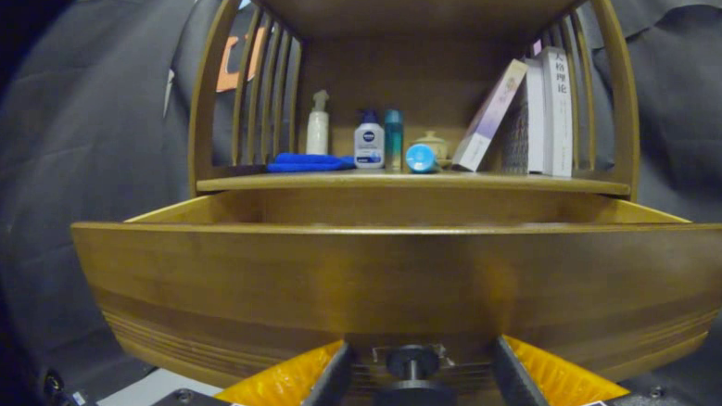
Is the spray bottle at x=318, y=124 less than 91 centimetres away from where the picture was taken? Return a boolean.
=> True
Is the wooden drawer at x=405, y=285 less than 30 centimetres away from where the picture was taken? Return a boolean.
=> True
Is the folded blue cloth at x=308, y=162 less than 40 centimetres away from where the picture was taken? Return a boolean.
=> False
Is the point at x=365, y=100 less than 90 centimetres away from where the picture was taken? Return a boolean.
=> True
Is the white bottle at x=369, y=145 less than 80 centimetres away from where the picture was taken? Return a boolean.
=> True
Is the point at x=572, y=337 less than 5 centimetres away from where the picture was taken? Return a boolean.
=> False
